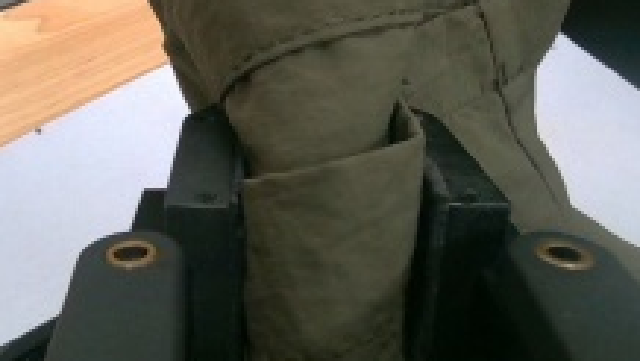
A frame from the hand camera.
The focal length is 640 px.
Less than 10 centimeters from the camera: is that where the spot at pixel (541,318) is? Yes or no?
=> Yes
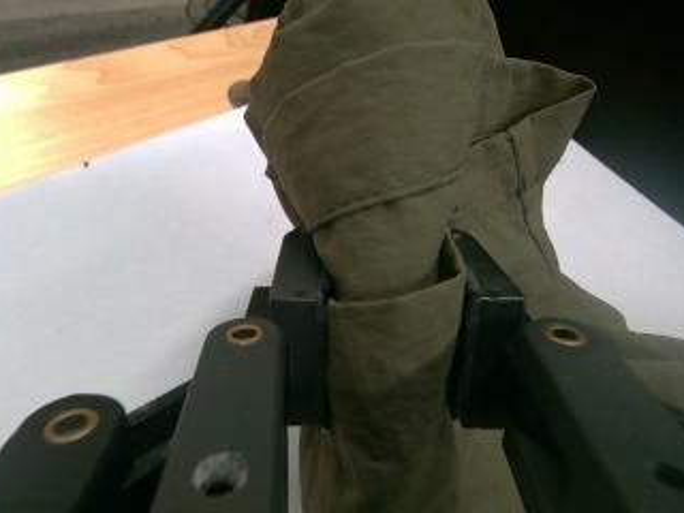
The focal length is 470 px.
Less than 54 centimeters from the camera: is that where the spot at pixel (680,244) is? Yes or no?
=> Yes
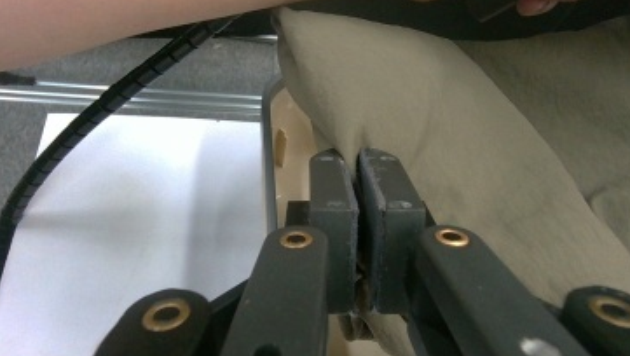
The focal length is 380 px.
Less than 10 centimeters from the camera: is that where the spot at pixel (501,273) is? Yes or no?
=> Yes
